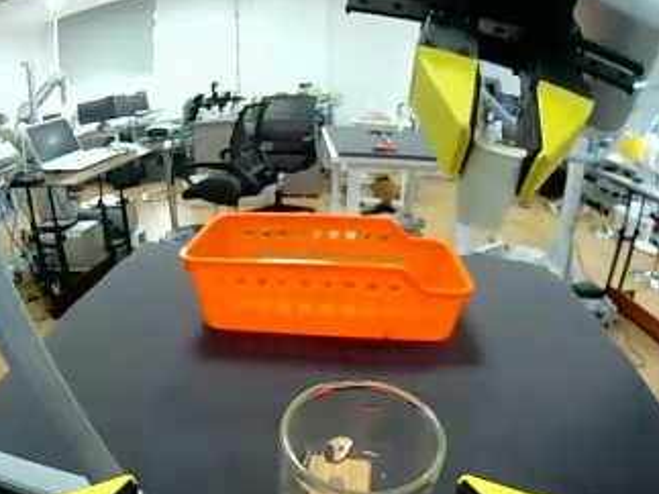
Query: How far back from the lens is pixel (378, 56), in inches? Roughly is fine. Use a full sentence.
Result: The camera sees pixel (378, 56) at a depth of 189 in.
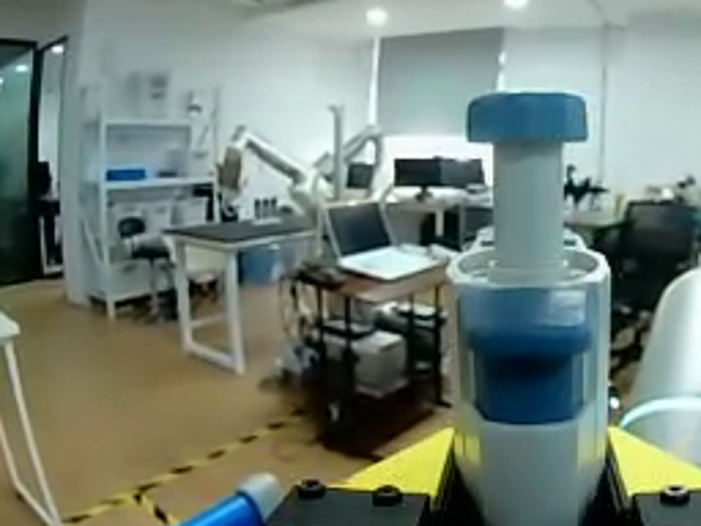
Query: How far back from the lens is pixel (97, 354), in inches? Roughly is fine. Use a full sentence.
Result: The camera sees pixel (97, 354) at a depth of 137 in.
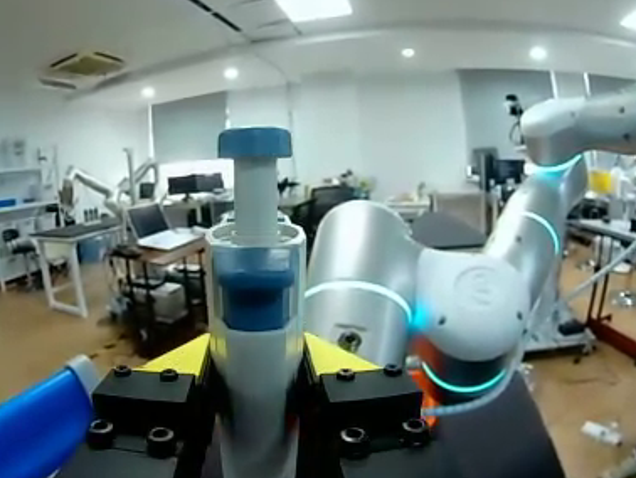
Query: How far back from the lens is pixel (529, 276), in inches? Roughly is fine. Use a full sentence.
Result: The camera sees pixel (529, 276) at a depth of 15 in.
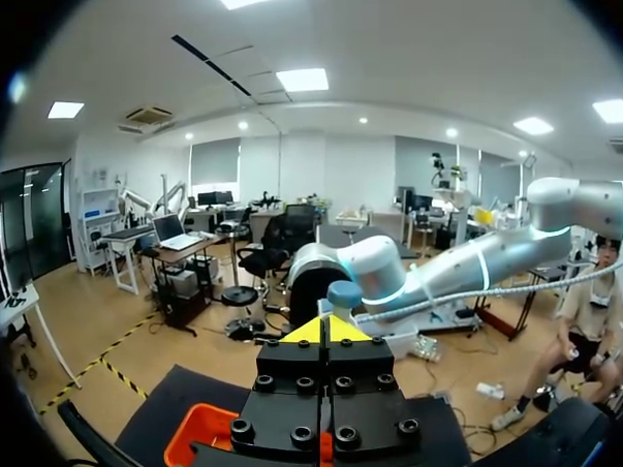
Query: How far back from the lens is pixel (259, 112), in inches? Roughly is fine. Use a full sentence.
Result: The camera sees pixel (259, 112) at a depth of 126 in.
